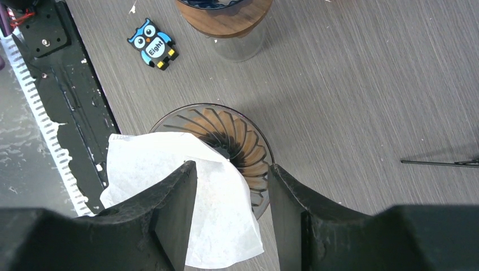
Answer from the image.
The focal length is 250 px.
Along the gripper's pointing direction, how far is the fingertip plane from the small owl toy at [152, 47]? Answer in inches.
I'd say 10.3 inches.
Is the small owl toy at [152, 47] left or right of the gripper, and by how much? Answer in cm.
Probably 12.3 centimeters to the left.
